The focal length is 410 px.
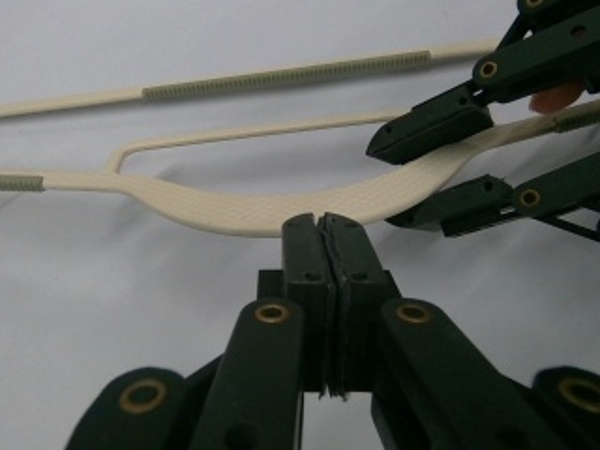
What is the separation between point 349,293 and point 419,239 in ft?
0.360

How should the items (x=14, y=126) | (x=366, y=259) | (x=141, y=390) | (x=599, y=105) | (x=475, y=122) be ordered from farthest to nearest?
1. (x=14, y=126)
2. (x=599, y=105)
3. (x=475, y=122)
4. (x=366, y=259)
5. (x=141, y=390)

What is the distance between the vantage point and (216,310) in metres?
0.165

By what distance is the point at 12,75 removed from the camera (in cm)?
22.8

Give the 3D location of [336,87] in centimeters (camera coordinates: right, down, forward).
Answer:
(1.9, -7.2, 21.4)

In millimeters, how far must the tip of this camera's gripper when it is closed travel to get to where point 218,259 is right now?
72

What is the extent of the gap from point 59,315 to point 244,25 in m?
0.185

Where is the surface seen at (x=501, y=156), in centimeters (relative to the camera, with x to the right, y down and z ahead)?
(9.3, -3.2, 19.3)

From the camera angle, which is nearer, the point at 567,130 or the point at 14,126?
the point at 567,130

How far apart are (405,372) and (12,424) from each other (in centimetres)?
16.2

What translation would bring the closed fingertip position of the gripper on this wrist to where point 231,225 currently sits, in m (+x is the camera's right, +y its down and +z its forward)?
(-0.028, -0.007, 0.033)

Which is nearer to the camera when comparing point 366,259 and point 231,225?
point 366,259

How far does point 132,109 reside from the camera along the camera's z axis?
0.213 m

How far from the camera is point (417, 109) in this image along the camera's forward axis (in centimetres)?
13.8

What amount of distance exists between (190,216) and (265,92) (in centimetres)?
9.2

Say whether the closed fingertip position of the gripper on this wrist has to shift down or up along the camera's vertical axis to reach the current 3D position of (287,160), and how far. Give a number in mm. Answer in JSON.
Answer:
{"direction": "up", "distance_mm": 39}

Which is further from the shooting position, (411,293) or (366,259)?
(411,293)

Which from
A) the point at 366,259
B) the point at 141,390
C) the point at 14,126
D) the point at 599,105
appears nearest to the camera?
the point at 141,390

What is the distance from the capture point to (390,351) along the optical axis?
2.58 inches

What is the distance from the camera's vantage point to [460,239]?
17.5 centimetres

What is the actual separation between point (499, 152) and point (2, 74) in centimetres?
27.5

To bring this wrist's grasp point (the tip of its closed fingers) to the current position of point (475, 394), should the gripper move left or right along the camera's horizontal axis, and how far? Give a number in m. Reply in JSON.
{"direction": "right", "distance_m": 0.019}

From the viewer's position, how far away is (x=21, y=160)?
0.201 m

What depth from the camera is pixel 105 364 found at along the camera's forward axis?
15.7 centimetres

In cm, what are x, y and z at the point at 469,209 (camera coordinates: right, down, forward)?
(5.4, -0.5, 13.4)

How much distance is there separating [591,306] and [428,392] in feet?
0.470

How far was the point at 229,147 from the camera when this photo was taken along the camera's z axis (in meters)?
0.200
